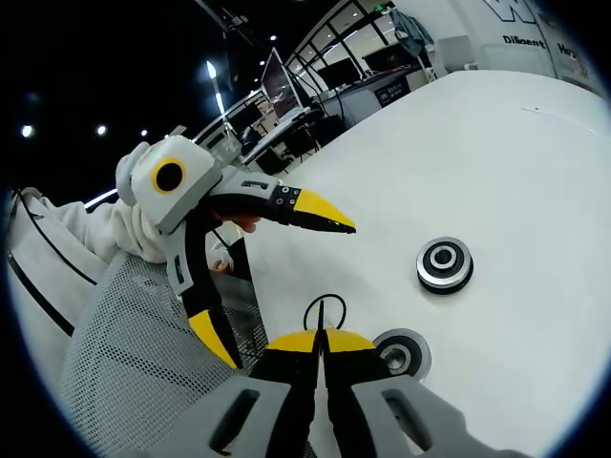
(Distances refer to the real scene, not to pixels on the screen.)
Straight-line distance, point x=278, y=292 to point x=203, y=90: 171 in.
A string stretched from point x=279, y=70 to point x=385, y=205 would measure 21 in.
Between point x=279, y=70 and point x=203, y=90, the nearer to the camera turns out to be point x=279, y=70.
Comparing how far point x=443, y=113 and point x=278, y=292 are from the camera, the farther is point x=443, y=113.
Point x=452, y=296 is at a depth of 4 in.
